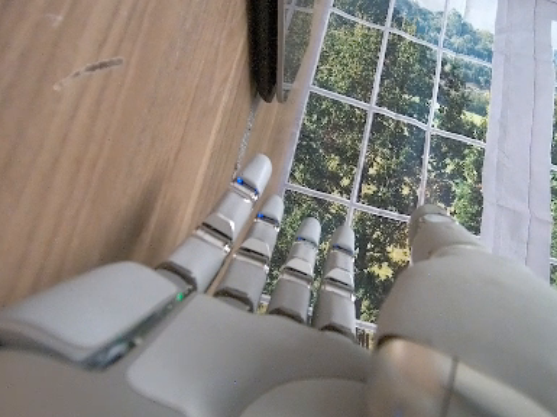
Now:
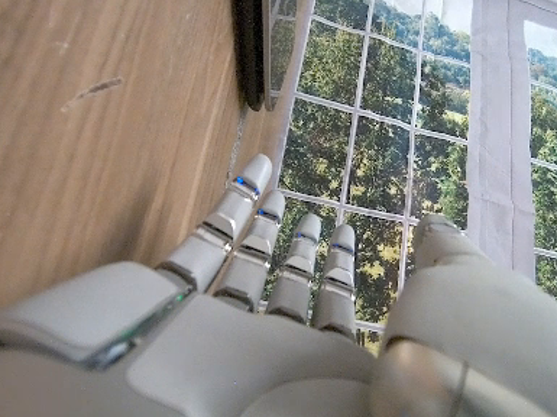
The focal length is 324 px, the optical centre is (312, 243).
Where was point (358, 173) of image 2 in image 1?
[370, 171]
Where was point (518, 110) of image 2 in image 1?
[540, 114]
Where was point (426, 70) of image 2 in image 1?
[446, 68]
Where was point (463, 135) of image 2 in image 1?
[481, 137]
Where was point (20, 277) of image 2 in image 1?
[4, 262]
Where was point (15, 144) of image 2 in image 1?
out of view
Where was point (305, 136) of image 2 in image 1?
[319, 131]
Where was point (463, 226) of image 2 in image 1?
[476, 231]
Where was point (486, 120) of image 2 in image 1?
[506, 123]
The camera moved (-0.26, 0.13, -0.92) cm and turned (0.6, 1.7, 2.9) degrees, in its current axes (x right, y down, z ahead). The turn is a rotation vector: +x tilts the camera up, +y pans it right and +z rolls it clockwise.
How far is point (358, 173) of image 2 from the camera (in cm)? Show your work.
Same point in image 1: (370, 171)
Lens distortion: small
Corrected for the turn = (370, 171) rotated by (-0.6, -1.7, -2.9) degrees = (356, 172)
Shift in x = 356 - 358 = -2 px, too small to triangulate
Estimated depth ≈ 64.9 cm
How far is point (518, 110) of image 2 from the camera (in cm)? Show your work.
Same point in image 1: (540, 114)
Lens distortion: small, but non-square pixels can throw off triangulation
Estimated depth ≈ 75.2 cm
